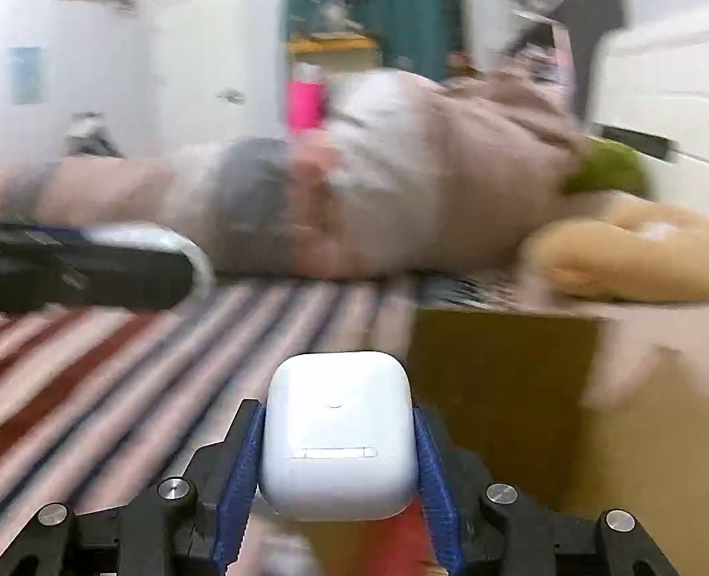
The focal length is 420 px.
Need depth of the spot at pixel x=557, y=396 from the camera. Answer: around 0.231 m
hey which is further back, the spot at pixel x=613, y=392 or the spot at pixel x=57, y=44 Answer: the spot at pixel x=57, y=44
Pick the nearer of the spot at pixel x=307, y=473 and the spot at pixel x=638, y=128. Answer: the spot at pixel x=307, y=473
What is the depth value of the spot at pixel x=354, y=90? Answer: around 0.679 m
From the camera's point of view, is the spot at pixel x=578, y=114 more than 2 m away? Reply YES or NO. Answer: NO
